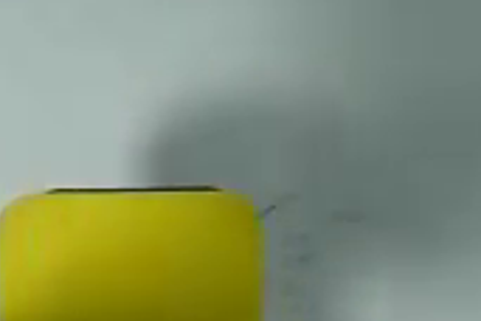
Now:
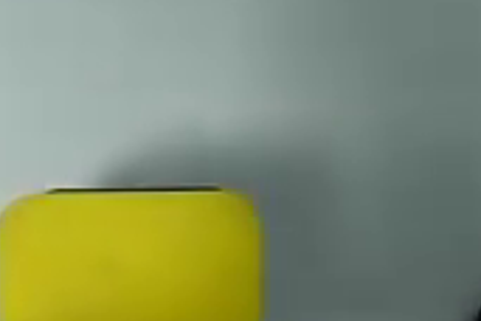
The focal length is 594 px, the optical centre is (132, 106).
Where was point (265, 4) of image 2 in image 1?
[387, 316]
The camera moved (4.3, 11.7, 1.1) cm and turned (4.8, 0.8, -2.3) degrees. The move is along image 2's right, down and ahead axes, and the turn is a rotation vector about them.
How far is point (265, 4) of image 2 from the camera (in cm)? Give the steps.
Match in image 1: (387, 316)
Lens distortion: too large to triangulate
Depth by eye ≈ 16.1 cm
